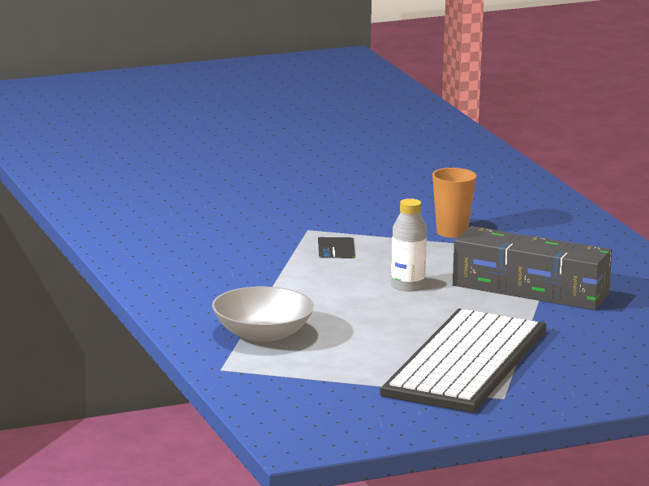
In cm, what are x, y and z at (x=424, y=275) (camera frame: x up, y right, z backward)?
(-4.7, 14.4, -373.2)

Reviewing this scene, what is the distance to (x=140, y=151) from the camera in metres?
4.28

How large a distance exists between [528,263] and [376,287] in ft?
0.73

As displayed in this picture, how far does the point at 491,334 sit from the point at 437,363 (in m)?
0.13

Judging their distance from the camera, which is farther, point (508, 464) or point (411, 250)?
point (508, 464)

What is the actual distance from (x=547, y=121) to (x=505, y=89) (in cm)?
29.0

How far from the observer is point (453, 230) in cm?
392.7

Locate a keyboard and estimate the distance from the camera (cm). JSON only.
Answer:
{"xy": [463, 360], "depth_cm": 344.8}

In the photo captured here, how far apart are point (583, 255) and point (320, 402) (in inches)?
20.72

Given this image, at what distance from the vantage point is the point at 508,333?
11.622 feet

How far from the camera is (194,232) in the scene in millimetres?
3935

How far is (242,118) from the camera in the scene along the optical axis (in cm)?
446.0

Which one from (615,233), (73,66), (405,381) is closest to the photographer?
(405,381)

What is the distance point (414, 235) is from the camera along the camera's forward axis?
3693 millimetres

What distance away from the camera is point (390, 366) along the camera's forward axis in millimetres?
3468

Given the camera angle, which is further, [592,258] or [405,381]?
[592,258]

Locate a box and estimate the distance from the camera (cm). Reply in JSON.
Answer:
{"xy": [532, 267], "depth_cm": 368.5}

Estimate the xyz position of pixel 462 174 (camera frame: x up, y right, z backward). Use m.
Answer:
(0.104, 0.210, -3.949)

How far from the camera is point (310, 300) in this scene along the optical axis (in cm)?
357.1
